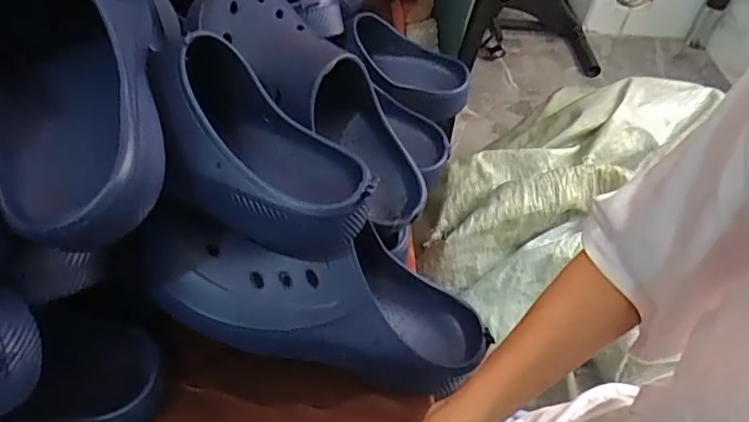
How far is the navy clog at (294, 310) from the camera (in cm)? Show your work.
Opposite edges: (143, 242), (486, 334)
Actual size ~ 27.4 cm
Size in the image = sqrt((486 - 143)**2 + (334 - 242)**2) = 355 px
Focal length ~ 570 px
Distance from the camera = focal length * actual size / size in the image = 570 * 27.4 / 355 = 44.0 cm
